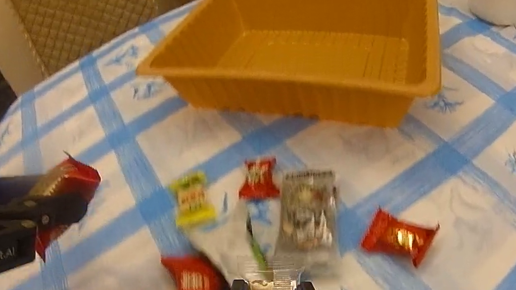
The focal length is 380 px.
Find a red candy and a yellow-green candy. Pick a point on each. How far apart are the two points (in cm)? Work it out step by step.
Red candy: at (400, 237), depth ≈ 24.3 cm
Yellow-green candy: at (192, 199), depth ≈ 29.9 cm
Offset in the image plane ≈ 15.1 cm
Depth offset = 29.9 - 24.3 = 5.6 cm
Total distance = sqrt(offset in the image plane^2 + depth offset^2) = sqrt(15.1^2 + 5.6^2) = 16.1 cm
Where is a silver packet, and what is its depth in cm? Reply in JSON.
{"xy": [306, 220], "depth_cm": 25.9}
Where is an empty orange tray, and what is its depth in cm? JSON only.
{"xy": [425, 53], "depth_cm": 28.6}
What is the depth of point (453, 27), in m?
0.410
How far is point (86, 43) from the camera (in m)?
1.010
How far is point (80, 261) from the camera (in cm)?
29.7
